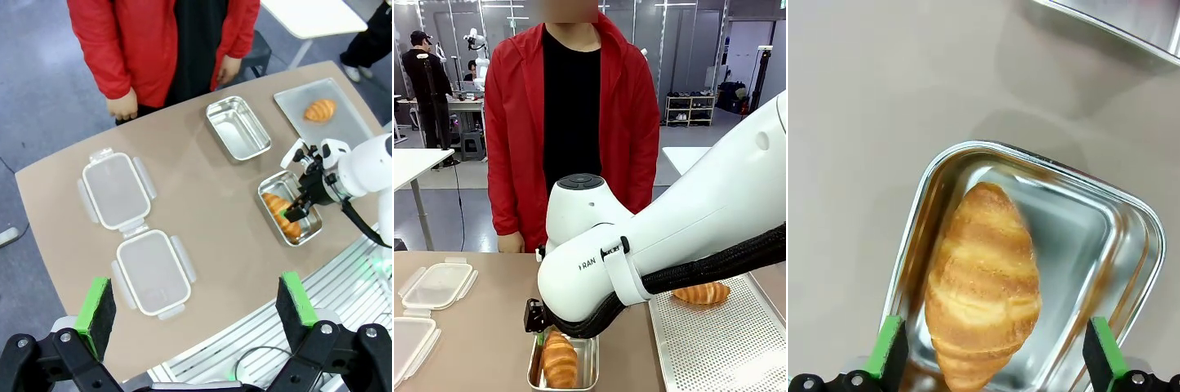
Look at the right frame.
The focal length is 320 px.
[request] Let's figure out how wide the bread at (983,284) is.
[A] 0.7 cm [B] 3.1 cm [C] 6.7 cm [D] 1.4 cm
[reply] C
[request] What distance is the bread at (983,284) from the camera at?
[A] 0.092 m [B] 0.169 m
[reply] B
